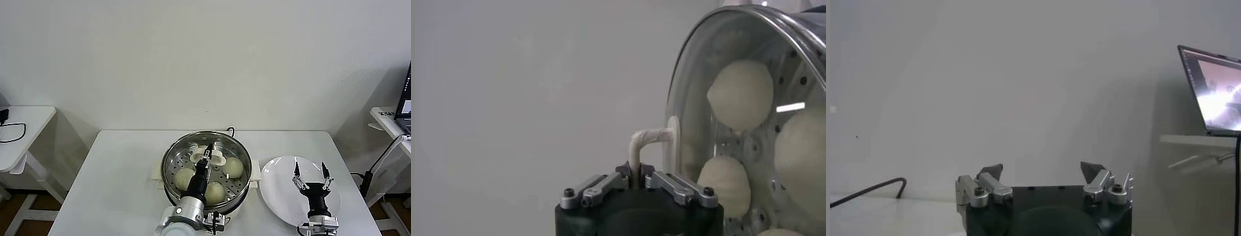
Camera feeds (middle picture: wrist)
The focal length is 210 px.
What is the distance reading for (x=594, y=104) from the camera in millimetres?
546

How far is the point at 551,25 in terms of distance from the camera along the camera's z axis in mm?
569

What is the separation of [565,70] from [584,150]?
0.213m

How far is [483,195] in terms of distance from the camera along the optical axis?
0.497 meters

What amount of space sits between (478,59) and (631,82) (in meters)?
0.400

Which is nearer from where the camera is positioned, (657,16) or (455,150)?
(455,150)

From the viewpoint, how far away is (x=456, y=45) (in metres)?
0.537

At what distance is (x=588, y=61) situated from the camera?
1.839 ft

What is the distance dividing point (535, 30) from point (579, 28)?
0.116 meters

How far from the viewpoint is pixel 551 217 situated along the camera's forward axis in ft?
1.645

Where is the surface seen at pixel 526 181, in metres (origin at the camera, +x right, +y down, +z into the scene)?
(-0.230, 0.152, 0.509)

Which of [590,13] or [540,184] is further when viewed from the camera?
[590,13]

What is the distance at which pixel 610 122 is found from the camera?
543mm

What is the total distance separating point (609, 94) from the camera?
0.552 meters

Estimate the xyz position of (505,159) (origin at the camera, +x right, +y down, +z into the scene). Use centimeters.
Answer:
(-28.4, 9.9, 51.3)

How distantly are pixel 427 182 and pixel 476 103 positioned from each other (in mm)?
211

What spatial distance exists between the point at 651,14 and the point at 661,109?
268 mm

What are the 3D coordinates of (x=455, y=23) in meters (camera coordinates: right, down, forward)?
(-0.434, -0.249, 0.546)

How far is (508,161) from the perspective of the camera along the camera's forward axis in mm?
513

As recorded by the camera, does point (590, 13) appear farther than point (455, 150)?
Yes

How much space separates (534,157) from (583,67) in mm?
259
